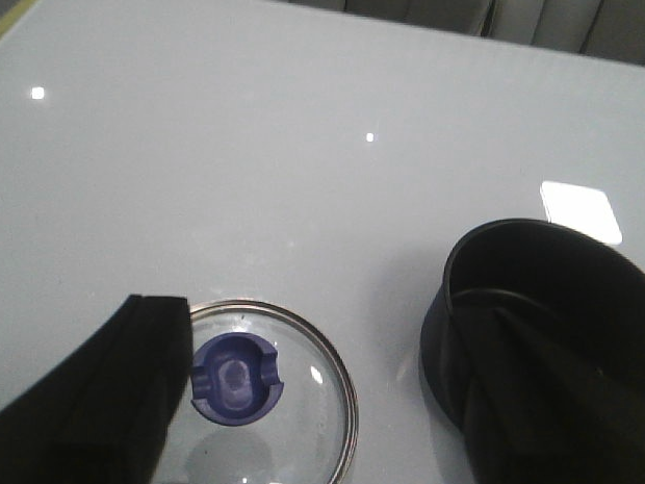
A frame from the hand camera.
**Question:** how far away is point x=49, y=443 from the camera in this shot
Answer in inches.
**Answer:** 2.8

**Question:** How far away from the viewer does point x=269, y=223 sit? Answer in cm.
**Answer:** 49.4

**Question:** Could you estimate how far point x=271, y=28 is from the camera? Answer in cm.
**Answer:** 74.1

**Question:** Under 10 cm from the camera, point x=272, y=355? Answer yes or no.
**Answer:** No

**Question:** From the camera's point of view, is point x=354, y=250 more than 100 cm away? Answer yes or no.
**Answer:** No

